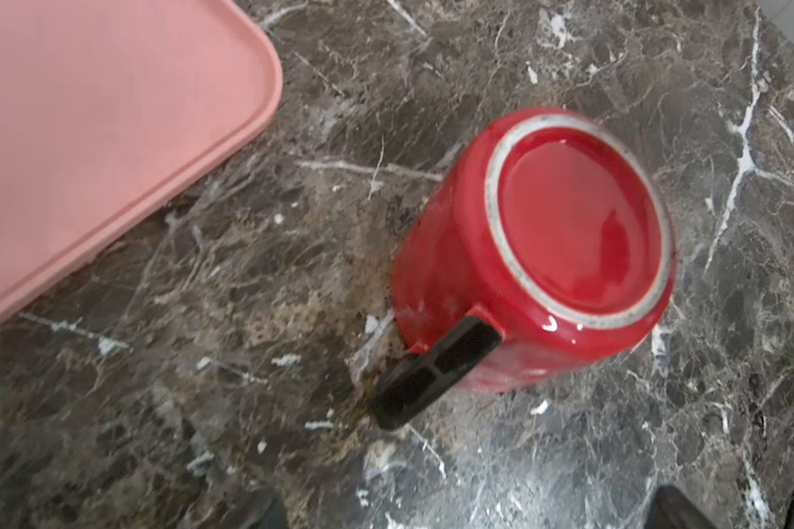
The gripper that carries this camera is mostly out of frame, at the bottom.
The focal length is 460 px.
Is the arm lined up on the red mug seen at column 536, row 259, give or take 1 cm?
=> no
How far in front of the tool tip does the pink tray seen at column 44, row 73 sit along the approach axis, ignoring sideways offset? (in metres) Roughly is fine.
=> Approx. 0.13 m.
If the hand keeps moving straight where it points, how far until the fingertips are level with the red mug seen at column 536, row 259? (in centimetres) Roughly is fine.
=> Still 6 cm.
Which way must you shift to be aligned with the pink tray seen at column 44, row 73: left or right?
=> Confirmed: left.
